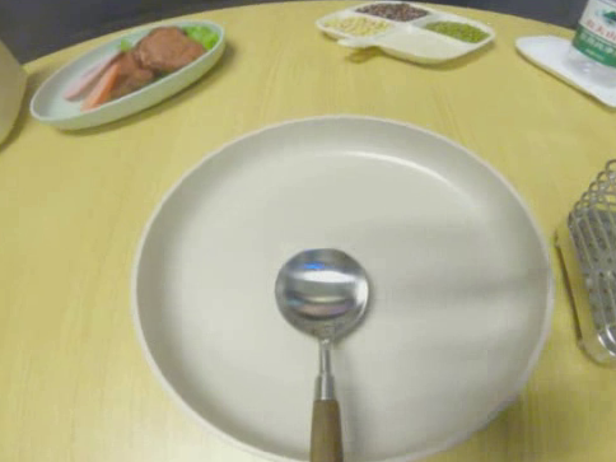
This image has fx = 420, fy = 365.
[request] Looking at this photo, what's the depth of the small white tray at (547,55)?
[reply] About 40.0 cm.
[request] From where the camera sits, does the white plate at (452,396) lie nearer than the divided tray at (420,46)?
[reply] Yes.
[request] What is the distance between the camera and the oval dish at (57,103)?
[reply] About 37.6 cm.
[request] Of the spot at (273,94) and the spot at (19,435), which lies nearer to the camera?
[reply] The spot at (19,435).
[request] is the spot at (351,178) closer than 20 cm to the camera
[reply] No.
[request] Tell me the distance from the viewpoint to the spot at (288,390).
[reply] About 17.8 cm.
